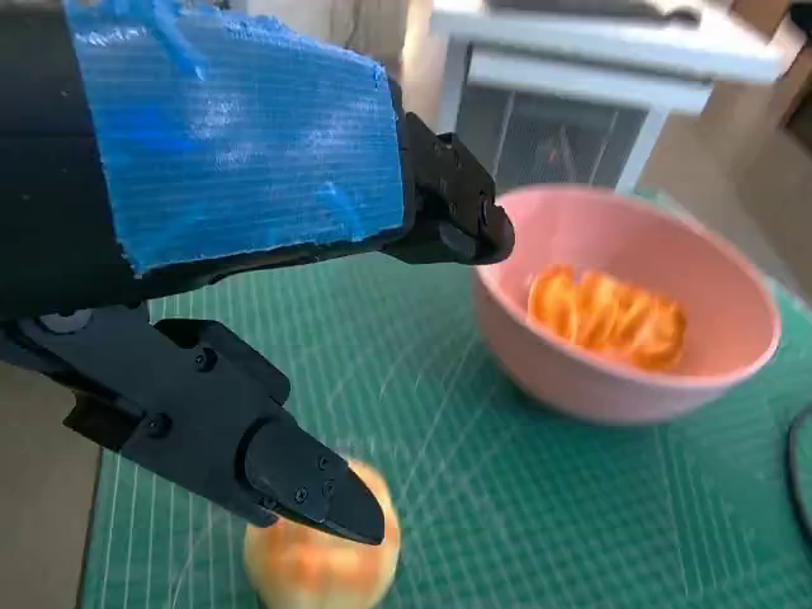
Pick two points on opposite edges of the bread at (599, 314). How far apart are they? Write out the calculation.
Actual span ≈ 10.9 cm
Edge pixels: (529, 290), (682, 343)
Span in the image = √((682 − 529)² + (343 − 290)²) = 162 px
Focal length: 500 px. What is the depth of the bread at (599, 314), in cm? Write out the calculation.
Distance = focal length × actual span ÷ span in the image = 500 × 10.9 ÷ 162 = 33.6 cm
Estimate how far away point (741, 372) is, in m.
0.259
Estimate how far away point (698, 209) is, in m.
2.142
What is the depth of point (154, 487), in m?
0.275
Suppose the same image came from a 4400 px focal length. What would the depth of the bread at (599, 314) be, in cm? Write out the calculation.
Distance = focal length × actual span ÷ span in the image = 4400 × 10.9 ÷ 162 = 296.0 cm
